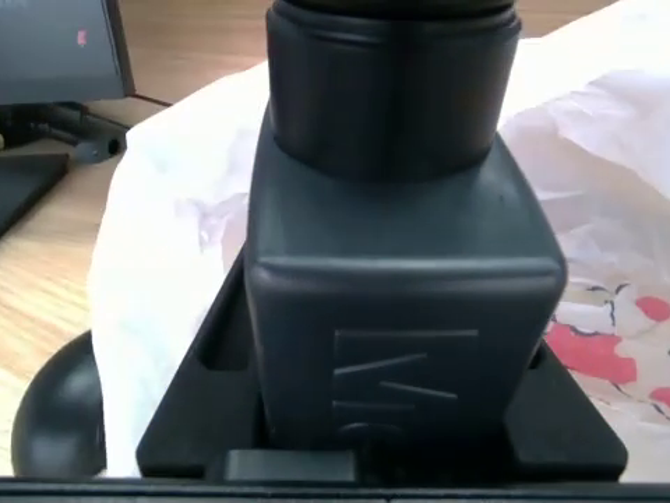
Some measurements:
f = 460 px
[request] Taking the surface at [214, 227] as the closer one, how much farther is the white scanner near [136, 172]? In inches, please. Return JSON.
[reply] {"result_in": null}
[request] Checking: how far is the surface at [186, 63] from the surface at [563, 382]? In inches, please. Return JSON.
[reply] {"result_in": 16.2}
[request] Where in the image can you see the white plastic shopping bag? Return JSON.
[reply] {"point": [660, 210]}
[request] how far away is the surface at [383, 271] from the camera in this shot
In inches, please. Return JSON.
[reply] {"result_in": 2.1}
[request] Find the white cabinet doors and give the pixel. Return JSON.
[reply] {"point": null}
